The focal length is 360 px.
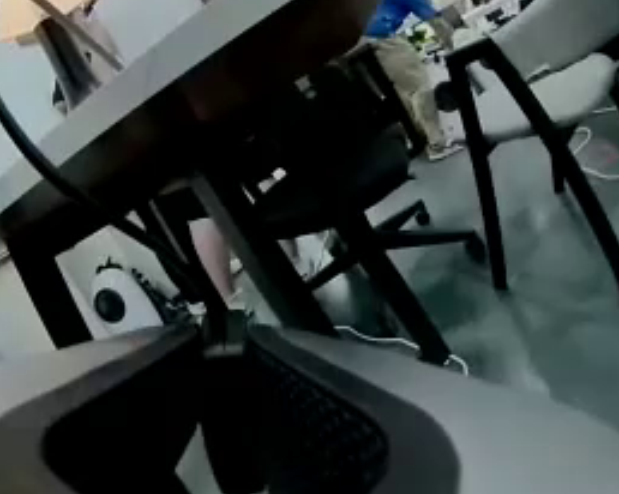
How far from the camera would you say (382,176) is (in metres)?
0.858

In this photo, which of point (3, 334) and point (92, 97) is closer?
point (92, 97)

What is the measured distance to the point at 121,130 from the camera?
5.47 inches

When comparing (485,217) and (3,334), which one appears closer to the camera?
(485,217)

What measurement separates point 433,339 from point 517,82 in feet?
1.757

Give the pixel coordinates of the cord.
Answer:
[44,161]

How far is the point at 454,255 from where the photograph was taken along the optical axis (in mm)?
1176

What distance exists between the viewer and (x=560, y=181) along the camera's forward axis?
1.084 meters

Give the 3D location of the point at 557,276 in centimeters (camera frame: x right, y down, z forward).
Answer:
(61.2, 9.8, 86.7)

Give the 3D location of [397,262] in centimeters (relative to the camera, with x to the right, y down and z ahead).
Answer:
(30.7, 5.9, 131.8)

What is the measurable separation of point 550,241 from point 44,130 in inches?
101.83

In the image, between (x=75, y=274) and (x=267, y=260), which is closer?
(x=267, y=260)

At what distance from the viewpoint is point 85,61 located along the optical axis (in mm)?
241

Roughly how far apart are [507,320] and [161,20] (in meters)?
1.409

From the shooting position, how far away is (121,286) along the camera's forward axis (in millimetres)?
1703

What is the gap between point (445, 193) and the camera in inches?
61.38

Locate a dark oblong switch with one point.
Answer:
(238, 430)

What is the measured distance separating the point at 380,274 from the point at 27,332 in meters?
1.474

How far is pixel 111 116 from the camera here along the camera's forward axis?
0.121 metres
